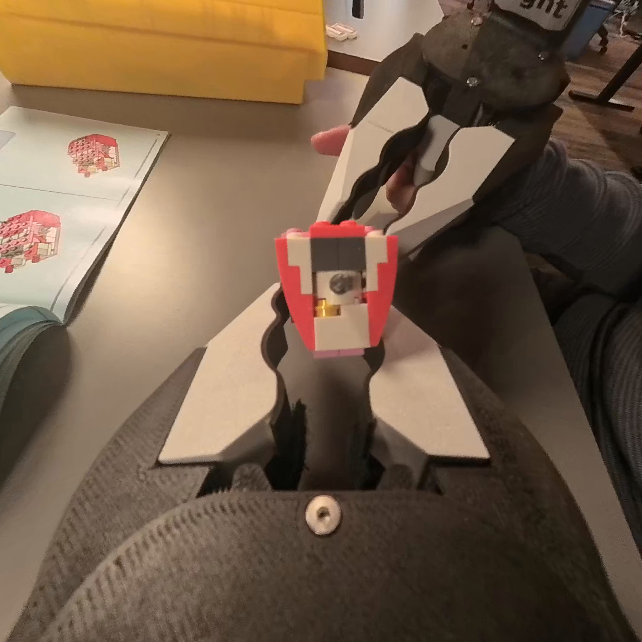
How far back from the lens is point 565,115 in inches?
84.8 inches
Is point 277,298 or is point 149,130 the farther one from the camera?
point 149,130
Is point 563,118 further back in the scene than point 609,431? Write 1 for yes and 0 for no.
1
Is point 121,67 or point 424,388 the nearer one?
point 424,388
